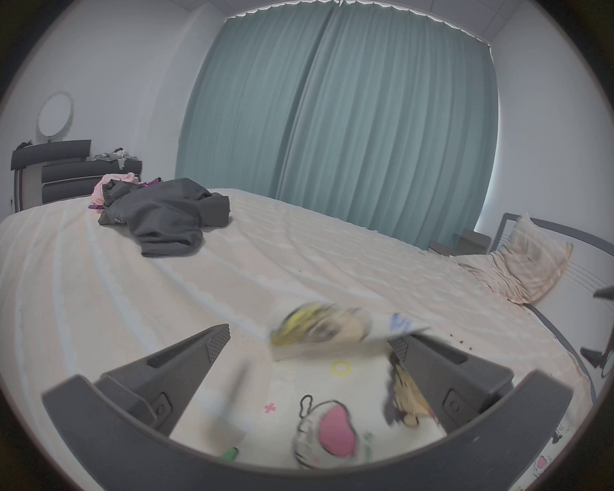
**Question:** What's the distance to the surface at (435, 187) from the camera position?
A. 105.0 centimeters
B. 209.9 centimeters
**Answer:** A

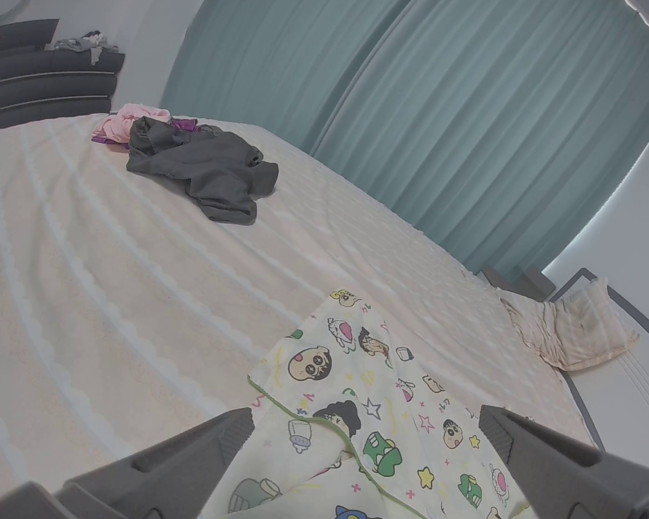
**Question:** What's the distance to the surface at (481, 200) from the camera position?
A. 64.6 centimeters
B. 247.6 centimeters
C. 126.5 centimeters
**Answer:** C

